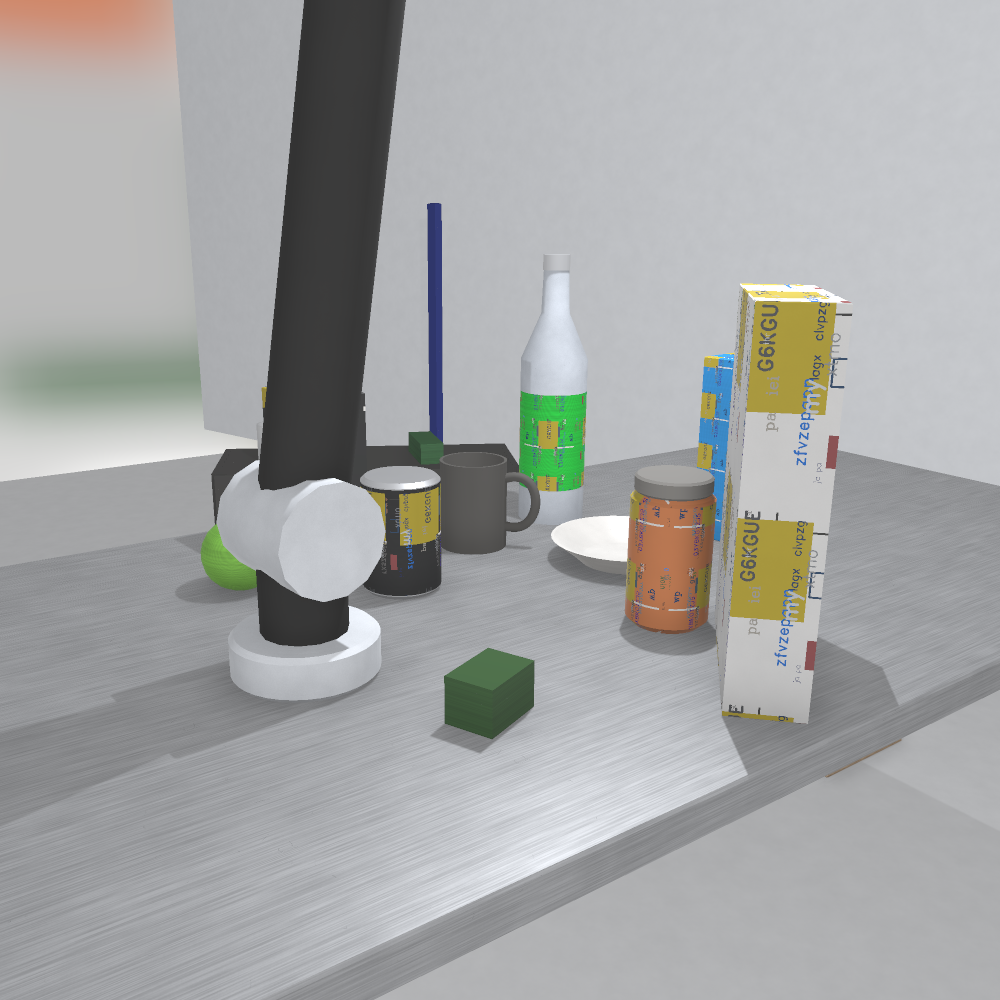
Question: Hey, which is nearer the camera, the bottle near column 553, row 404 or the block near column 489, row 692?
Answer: Of the block near column 489, row 692 and the bottle near column 553, row 404, the one nearer the lens is the block.

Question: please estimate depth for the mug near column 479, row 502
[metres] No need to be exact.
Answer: The distance between the camera and the mug near column 479, row 502 comes out to 1.00 m.

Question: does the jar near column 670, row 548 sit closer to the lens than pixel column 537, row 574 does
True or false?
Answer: true

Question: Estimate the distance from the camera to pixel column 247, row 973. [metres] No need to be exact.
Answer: The camera is separated from pixel column 247, row 973 by 0.45 m.

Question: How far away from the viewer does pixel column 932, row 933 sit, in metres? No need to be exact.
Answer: Looking through the camera, pixel column 932, row 933 is about 1.83 m away.

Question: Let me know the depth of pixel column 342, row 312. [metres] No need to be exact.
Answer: Along the camera's viewing axis, pixel column 342, row 312 is 0.67 m out.

